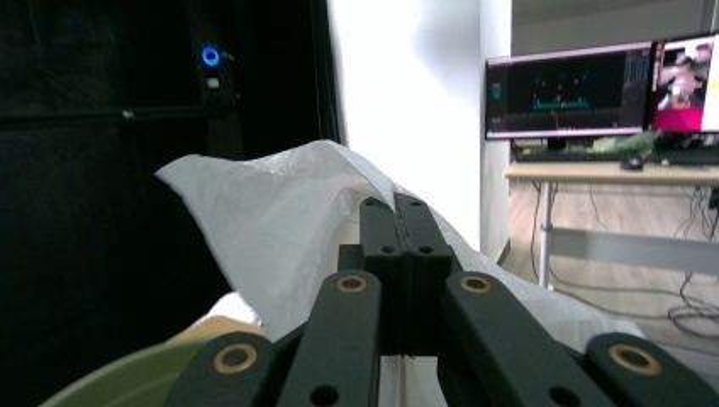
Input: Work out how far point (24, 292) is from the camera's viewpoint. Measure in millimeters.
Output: 1058 mm
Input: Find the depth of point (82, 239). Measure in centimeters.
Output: 116.6 cm
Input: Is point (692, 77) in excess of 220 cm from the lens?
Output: No
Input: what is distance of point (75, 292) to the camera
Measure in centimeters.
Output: 116.1 cm
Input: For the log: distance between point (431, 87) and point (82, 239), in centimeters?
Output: 146.3 cm
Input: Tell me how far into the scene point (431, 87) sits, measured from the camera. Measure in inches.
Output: 65.9 in
